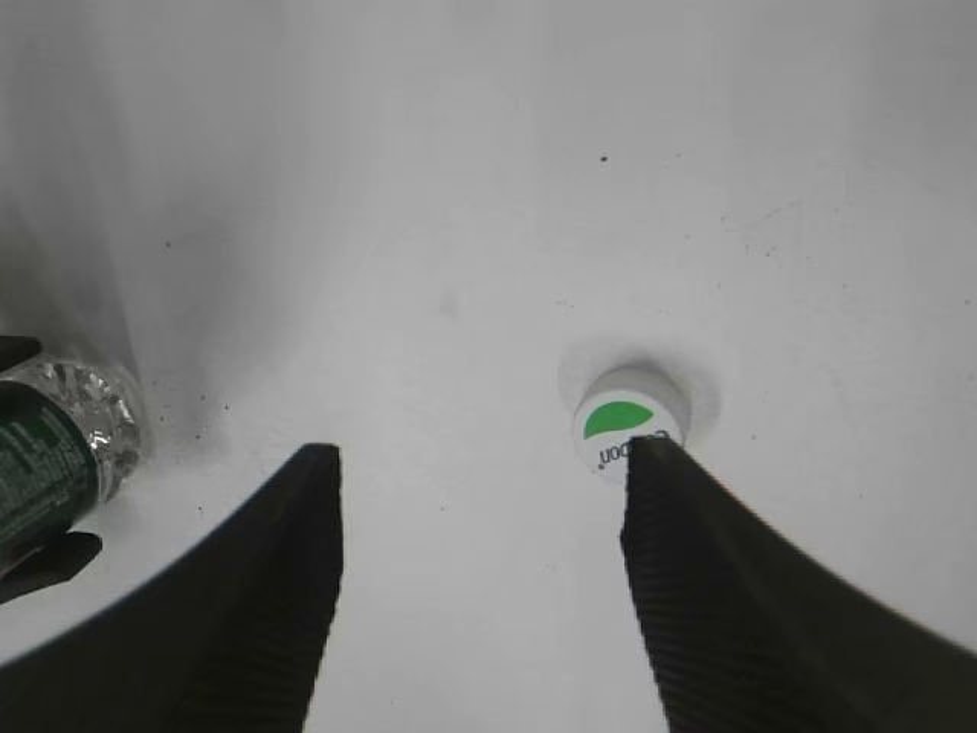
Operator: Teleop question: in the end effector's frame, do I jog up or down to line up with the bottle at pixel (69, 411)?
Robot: down
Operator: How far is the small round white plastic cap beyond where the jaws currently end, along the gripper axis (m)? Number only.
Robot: 0.07
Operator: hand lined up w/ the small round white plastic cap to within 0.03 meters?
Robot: Nope.
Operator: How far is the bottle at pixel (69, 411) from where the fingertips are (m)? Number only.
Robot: 0.21
